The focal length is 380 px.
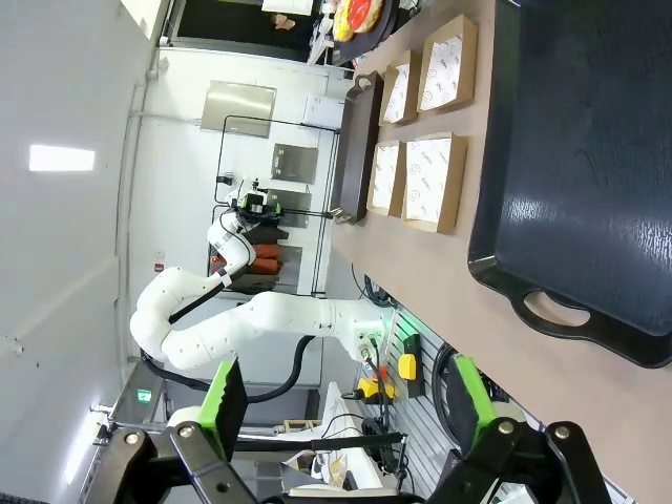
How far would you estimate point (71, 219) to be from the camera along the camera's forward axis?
8.172ft

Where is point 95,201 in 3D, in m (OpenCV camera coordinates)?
(-2.185, -0.529, 2.938)

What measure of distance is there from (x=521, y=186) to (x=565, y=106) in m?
0.104

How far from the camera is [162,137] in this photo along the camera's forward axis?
3912 millimetres

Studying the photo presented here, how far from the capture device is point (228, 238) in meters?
1.115

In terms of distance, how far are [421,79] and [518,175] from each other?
33.5 cm

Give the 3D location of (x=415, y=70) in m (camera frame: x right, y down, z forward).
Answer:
(0.152, -0.367, 0.669)

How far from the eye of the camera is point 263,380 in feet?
15.302

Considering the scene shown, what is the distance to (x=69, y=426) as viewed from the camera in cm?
237.7

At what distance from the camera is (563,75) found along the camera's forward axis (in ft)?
1.024

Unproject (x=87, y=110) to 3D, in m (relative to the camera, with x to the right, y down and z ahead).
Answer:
(-1.999, -1.194, 2.433)

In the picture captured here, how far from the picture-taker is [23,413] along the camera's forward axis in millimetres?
1689

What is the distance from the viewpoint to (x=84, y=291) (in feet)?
9.341

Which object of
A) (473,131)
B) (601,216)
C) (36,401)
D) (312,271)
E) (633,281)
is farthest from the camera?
(312,271)

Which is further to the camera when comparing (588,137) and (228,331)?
(228,331)

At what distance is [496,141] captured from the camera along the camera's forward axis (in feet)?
1.339

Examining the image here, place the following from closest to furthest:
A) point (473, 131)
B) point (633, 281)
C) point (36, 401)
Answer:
1. point (633, 281)
2. point (473, 131)
3. point (36, 401)

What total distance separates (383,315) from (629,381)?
844mm

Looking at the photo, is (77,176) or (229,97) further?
(229,97)

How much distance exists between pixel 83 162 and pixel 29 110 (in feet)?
3.253

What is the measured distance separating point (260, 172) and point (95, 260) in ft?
6.837

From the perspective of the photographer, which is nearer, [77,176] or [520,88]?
[520,88]

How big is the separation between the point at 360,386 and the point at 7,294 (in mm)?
2092
